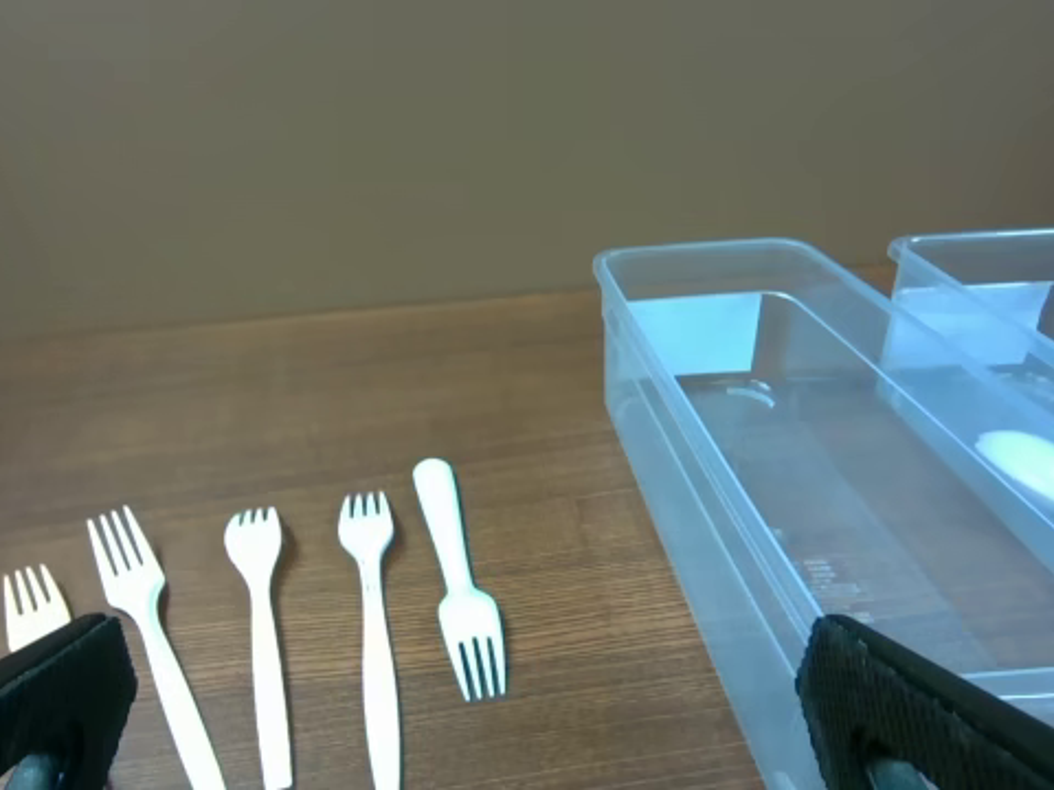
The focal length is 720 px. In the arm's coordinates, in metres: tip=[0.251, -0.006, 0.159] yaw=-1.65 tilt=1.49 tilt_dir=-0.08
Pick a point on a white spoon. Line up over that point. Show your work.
White spoon: at (1028, 457)
Where the gripper would land: below the picture
Offset right in the picture: about 0.253 m
Offset up in the picture: about 0.202 m
Picture right, in the arm's axes = (cos(yaw), sin(yaw)) = (cos(-1.65), sin(-1.65)) = (-0.079, -0.997)
Picture up, in the arm's axes = (-sin(yaw), cos(yaw)) = (0.997, -0.079)
Move = offset right * picture right + offset up * picture up = 0.253 * (-0.079, -0.997) + 0.202 * (0.997, -0.079) = (0.181, -0.268) m
New position = tip + move = (0.251, -0.006) + (0.181, -0.268) = (0.432, -0.274) m
Distance to move = sqrt(0.181^2 + (-0.268)^2) = 0.323 m
Lined up before moving (within 0.02 m)? 0.323 >= 0.02, so no
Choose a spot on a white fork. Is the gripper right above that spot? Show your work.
White fork: at (130, 571)
Where the gripper would land: below the picture
Offset right in the picture: about -0.180 m
Offset up in the picture: about 0.196 m
Picture right, in the arm's axes = (cos(yaw), sin(yaw)) = (cos(-1.65), sin(-1.65)) = (-0.079, -0.997)
Picture up, in the arm's axes = (-sin(yaw), cos(yaw)) = (0.997, -0.079)
Move = offset right * picture right + offset up * picture up = -0.180 * (-0.079, -0.997) + 0.196 * (0.997, -0.079) = (0.210, 0.164) m
New position = tip + move = (0.251, -0.006) + (0.210, 0.164) = (0.461, 0.158) m
Distance to move = sqrt(0.210^2 + 0.164^2) = 0.266 m
Lined up (within 0.02 m)? 0.266 >= 0.02, so no
